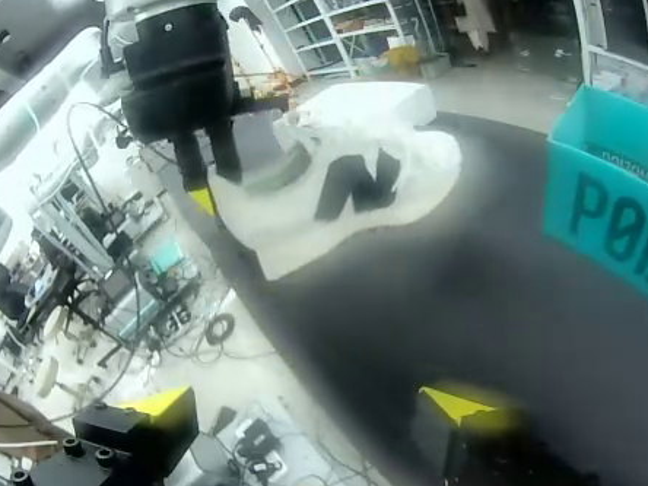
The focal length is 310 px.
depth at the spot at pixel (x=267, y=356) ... 1361 millimeters.
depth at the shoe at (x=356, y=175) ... 286 millimeters.
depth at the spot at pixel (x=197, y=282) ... 1980 millimeters.
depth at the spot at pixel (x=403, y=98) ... 653 millimeters.
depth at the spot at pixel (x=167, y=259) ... 2141 millimeters.
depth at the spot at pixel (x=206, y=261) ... 2147 millimeters.
